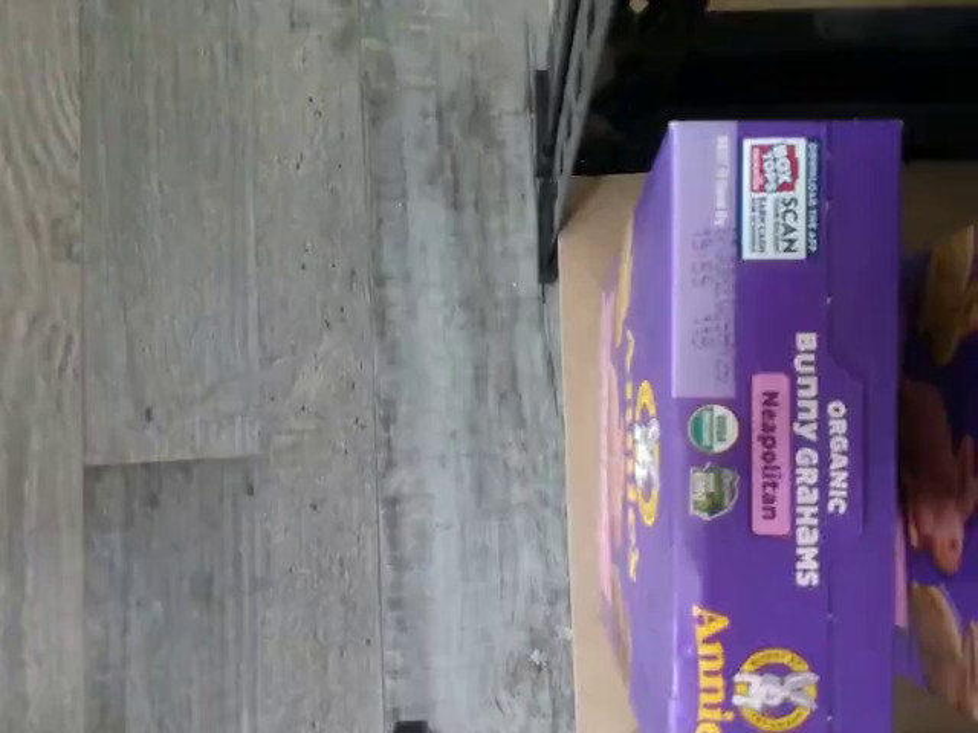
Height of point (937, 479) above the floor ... 7.4 inches
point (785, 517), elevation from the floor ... 10.8 inches
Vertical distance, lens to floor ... 18.0 inches
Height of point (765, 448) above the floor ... 10.8 inches
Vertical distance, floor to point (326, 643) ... 0.0 inches
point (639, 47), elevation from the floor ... 6.9 inches
